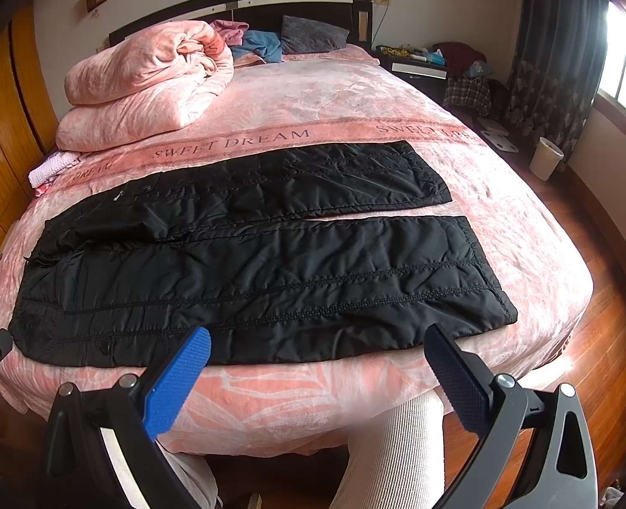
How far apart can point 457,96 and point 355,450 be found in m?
2.281

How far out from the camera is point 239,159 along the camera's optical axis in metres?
0.478

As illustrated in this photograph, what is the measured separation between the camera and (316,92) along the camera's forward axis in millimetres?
766

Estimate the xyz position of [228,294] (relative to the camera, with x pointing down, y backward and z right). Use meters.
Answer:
(0.050, -0.310, -0.106)

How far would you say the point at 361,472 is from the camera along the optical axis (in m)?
0.207

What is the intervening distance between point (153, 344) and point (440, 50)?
2.235 meters

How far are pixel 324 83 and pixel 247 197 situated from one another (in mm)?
728

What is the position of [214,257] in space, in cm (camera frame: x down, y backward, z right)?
(0.4, -33.9, -13.5)

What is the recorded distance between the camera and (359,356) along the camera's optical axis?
258 millimetres

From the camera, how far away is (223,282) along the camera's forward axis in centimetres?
32.0

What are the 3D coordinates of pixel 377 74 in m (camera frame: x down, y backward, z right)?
(-0.847, -0.976, 0.301)

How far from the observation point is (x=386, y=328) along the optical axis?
0.258 m

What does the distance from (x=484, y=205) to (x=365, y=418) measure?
43.0 cm

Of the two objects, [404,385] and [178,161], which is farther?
[178,161]

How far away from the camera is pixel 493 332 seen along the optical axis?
0.851 ft

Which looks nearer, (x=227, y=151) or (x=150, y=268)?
(x=150, y=268)

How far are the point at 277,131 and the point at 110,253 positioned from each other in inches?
18.06

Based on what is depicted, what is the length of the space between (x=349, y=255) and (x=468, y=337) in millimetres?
186

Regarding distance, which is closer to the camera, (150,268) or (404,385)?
(404,385)

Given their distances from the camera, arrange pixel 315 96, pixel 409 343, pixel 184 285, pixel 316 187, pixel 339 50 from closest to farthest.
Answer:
1. pixel 409 343
2. pixel 184 285
3. pixel 316 187
4. pixel 315 96
5. pixel 339 50

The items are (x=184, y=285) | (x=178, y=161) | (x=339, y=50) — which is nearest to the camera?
(x=184, y=285)

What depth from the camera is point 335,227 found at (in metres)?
0.363

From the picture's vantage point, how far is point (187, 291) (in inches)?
12.23
